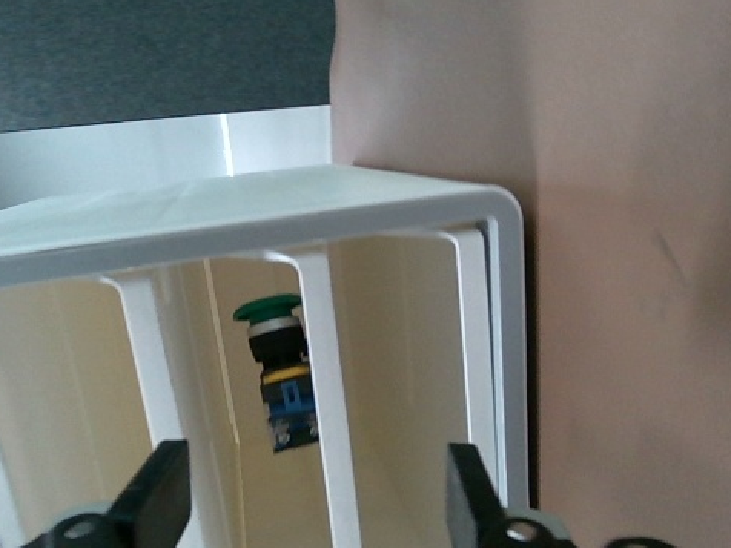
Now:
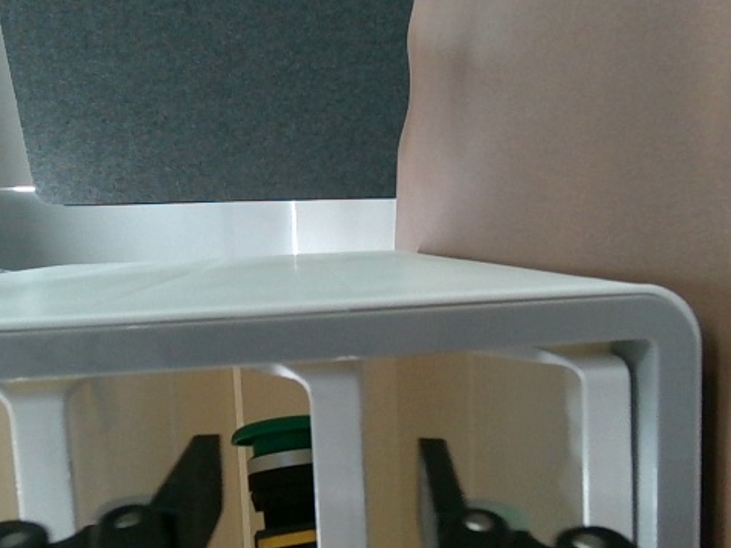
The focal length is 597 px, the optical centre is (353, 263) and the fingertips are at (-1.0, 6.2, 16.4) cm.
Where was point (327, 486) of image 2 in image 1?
[314, 330]
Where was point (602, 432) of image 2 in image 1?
[471, 277]
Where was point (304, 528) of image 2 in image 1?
[294, 365]
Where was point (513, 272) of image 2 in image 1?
[417, 180]
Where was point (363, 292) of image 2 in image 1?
[321, 202]
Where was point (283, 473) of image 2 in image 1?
[273, 334]
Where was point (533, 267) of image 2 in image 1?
[433, 175]
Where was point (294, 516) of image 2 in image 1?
[284, 360]
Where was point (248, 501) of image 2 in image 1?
[250, 356]
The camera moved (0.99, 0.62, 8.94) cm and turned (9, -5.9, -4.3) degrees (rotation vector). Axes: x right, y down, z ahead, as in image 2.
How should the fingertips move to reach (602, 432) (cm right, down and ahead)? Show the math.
Match in image 1: (471, 277)
Lens distortion: small
Corrected for the turn = (471, 277) rotated by (-9, 5.9, 4.3) degrees = (534, 385)
Parallax in x = 534 − 602 = -68 px
Pixels from centre = 534 − 353 = 181 px
Depth = (focal length × move right − pixels from centre × move ahead) / parallax = (597 × 0.99 − 181 × 8.94) / (-68) = (591.03 − 1618.14) / (-68) = -1027.11 / (-68) = 15.1 cm
Right of the camera = (x − centre x) × depth / focal length = (602 − 353) × 15.1 / 597 = 6.3 cm
Down from the camera = (y − centre y) × depth / focal length = (432 − 263) × 15.1 / 597 = 4.3 cm
Offset = (right, down, depth) − fingertips = (6.3, 4.3, 15.1) − (-1.0, 6.2, 16.4) = (7.3, -1.9, -1.3) cm
Between the fingers? no
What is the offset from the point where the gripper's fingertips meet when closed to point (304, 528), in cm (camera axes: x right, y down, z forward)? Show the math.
Match in image 1: (294, 365)
Lens distortion: small
Corrected for the turn = (294, 365) rotated by (-9, 5.9, 4.3) degrees = (343, 462)
Parallax in y = 462 − 528 = -66 px
Pixels from centre = 462 − 263 = 199 px
Depth = (focal length × move down − pixels from centre × move ahead) / parallax = (597 × 0.62 − 199 × 8.94) / (-66) = (370.14 − 1779.06) / (-66) = -1408.92 / (-66) = 21.3 cm
Right of the camera = (x − centre x) × depth / focal length = (304 − 353) × 21.3 / 597 = -1.7 cm
Down from the camera = (y − centre y) × depth / focal length = (528 − 263) × 21.3 / 597 = 9.5 cm
Offset = (right, down, depth) − fingertips = (-1.7, 9.5, 21.3) − (-1.0, 6.2, 16.4) = (-0.7, 3.3, 4.9) cm
Between the fingers? no
